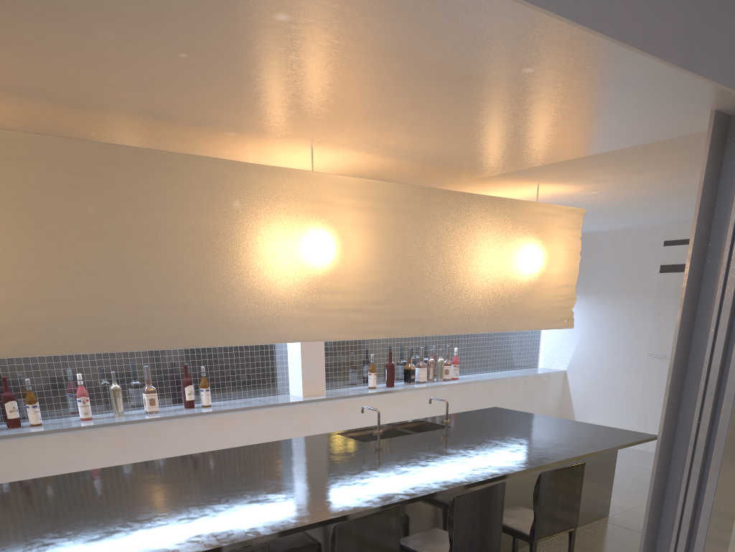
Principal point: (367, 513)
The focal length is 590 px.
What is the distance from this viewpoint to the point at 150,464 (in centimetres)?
187

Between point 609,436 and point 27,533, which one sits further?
point 609,436

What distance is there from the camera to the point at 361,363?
3.13m

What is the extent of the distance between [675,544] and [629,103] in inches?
39.0

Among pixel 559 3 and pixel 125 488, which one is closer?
pixel 559 3

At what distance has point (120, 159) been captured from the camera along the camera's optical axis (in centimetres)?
124

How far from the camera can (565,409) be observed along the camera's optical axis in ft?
12.8

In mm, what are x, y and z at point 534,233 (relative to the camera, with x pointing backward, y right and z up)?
(-2029, 573, 963)

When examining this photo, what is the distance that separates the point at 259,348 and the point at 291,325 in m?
1.25

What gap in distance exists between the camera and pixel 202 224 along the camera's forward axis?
137 cm

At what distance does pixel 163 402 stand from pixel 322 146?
1381 mm

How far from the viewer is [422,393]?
3.17 metres

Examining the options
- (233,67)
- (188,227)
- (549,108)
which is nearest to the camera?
(233,67)

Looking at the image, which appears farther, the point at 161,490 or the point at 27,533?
the point at 161,490

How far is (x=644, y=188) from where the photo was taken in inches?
83.3

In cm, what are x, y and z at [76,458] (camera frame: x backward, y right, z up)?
(-223, -110, 21)

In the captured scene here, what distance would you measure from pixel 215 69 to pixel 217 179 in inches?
14.8

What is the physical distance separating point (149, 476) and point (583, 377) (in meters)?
2.94

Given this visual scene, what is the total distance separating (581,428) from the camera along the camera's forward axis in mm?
2363

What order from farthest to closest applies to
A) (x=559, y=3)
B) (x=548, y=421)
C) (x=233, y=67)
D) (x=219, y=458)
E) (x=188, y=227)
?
1. (x=548, y=421)
2. (x=219, y=458)
3. (x=188, y=227)
4. (x=233, y=67)
5. (x=559, y=3)

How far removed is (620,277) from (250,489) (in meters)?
2.86

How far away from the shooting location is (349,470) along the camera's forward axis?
5.88 feet

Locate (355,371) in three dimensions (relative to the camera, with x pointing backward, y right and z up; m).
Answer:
(-3.12, -0.06, 0.75)
